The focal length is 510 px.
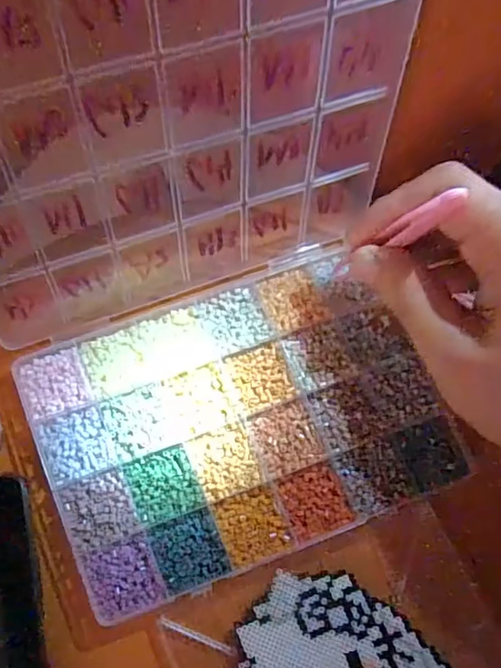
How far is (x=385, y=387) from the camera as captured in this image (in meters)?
0.262

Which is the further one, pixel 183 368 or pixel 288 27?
pixel 183 368

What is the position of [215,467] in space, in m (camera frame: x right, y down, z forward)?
(-0.015, 0.062, 0.230)

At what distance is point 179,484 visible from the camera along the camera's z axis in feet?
0.737

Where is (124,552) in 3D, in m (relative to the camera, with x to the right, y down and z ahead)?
(-0.055, 0.097, 0.207)

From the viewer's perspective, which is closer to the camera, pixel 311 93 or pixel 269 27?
pixel 269 27

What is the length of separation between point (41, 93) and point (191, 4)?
0.057 meters

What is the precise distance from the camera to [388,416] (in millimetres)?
256

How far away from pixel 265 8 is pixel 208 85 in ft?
0.093

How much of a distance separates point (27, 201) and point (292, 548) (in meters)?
0.184

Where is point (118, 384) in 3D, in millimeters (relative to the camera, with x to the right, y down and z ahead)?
(-63, 25, 239)

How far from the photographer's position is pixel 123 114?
7.92 inches

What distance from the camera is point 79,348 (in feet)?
0.799

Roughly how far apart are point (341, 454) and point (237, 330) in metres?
0.078

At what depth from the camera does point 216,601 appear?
208mm

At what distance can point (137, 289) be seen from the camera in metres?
0.253

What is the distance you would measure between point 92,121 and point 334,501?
0.186 metres

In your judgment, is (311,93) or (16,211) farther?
(311,93)

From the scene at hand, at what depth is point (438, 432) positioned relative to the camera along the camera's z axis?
25.5 cm

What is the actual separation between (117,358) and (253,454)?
0.081 metres

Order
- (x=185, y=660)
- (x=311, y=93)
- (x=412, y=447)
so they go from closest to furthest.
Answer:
(x=185, y=660), (x=311, y=93), (x=412, y=447)

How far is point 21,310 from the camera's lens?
0.748ft

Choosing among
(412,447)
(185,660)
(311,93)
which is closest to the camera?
(185,660)
